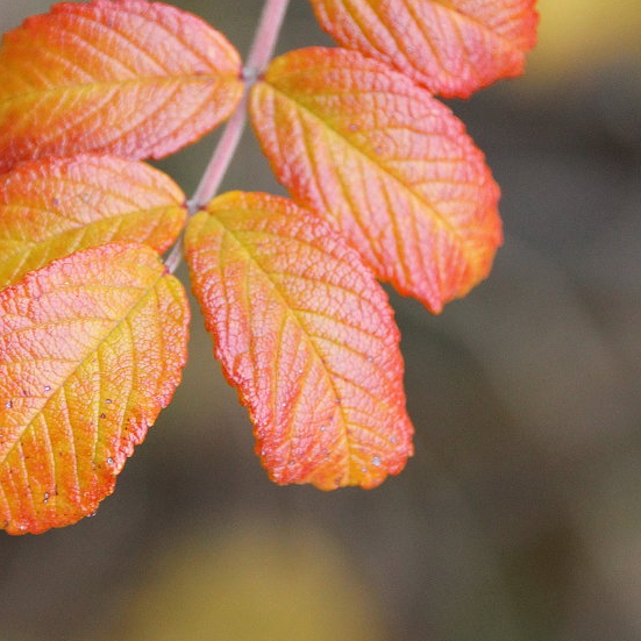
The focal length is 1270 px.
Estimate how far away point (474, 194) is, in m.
0.14
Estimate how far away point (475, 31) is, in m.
0.14
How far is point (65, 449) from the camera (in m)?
0.12
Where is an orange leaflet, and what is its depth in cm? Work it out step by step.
Location: (301, 341)
Edges: (229, 194), (371, 485)
Span in the image = √((371 - 229)² + (485 - 194)²) = 324 px
True span ≈ 3.3 cm
Depth = focal length × true span / span in the image = 1270 × 3.3 / 324 = 12.9 cm
